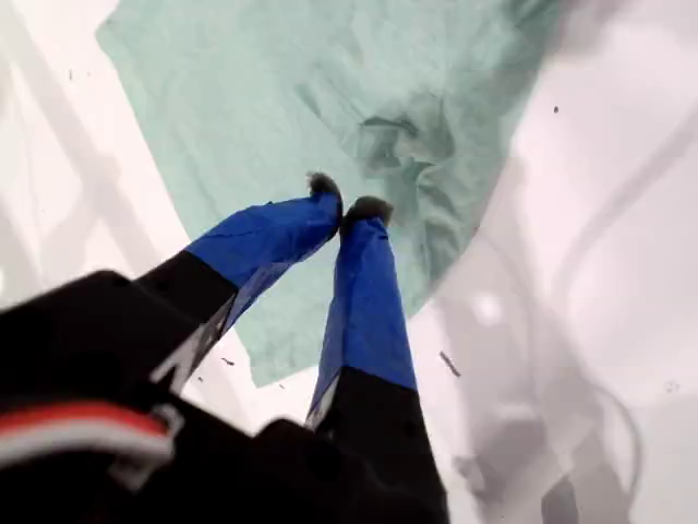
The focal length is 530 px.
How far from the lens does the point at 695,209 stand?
0.21m

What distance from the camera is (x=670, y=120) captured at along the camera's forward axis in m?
0.21

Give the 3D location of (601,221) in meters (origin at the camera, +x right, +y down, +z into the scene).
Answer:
(0.109, -0.018, 0.230)

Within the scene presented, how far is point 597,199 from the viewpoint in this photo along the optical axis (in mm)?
229

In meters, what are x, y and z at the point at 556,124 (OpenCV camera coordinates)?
(0.090, -0.059, 0.231)

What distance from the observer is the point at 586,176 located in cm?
22.9

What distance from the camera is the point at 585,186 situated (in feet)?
0.76

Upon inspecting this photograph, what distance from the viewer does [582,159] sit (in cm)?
22.8

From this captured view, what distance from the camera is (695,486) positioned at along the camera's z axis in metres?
0.23

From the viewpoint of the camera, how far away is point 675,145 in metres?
0.21

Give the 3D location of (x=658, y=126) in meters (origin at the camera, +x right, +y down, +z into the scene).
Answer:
(0.121, -0.053, 0.209)

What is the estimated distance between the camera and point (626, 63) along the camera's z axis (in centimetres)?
21.0
